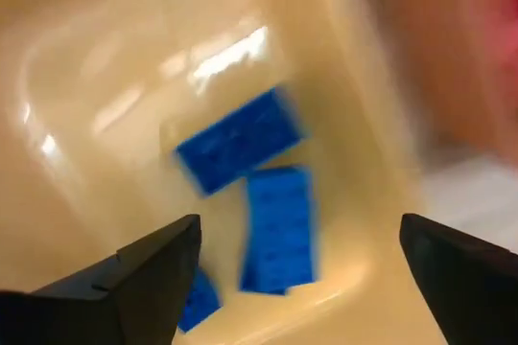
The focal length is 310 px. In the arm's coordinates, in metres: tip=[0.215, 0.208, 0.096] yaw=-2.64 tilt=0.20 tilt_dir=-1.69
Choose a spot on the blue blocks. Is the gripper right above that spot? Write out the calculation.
Blue blocks: at (278, 227)
Spot straight below the gripper: (281, 194)
Error right in the image ≈ -0.001 m
Error up in the image ≈ -0.019 m
Image right, in the arm's axes = (cos(yaw), sin(yaw)) = (cos(-2.64), sin(-2.64)) = (-0.877, -0.481)
Image up, in the arm's axes = (-sin(yaw), cos(yaw)) = (0.481, -0.877)
Move = error right × image right + error up × image up = -0.001 × (-0.877, -0.481) + (-0.019) × (0.481, -0.877) = (-0.008, 0.017) m
New position = tip + move = (0.215, 0.208) + (-0.008, 0.017) = (0.207, 0.225) m
Length of the move = √((-0.008)² + 0.017²) = 0.019 m
Lined up (within 0.02 m)? 0.019 < 0.02, so yes
